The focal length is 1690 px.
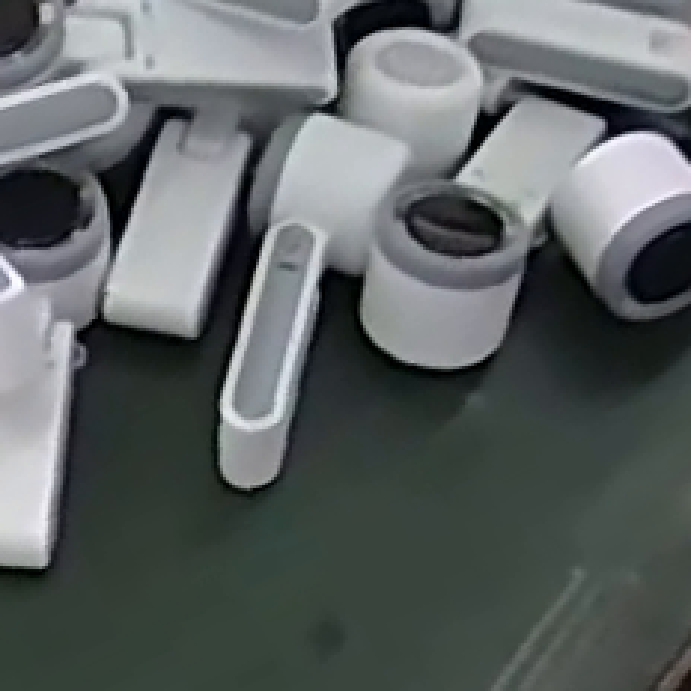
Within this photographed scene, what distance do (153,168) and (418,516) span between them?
0.182m

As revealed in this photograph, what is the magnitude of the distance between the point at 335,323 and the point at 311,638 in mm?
140

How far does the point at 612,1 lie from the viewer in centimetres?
75.8

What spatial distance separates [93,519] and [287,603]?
0.078 meters

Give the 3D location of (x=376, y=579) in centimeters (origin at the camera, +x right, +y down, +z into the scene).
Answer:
(1.2, 8.6, 62.1)

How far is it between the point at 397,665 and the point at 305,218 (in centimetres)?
18.7

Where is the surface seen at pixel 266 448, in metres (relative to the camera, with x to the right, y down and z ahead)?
(-0.030, 0.038, 0.637)

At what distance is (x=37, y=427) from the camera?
0.605 meters

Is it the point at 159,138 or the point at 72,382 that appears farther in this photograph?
the point at 159,138

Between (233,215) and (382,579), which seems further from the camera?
(233,215)

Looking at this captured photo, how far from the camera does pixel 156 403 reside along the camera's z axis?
658 mm

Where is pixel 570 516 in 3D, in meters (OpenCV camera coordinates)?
(0.085, 0.065, 0.653)

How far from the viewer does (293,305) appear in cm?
64.2

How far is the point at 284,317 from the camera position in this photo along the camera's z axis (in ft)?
2.095

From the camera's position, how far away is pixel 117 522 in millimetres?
618

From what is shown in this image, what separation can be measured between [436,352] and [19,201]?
6.82 inches

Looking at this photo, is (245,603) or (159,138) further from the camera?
(159,138)

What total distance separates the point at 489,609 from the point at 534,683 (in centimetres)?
3.7

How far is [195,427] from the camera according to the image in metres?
0.651

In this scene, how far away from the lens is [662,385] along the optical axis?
71.0 cm

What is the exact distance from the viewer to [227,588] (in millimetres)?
611
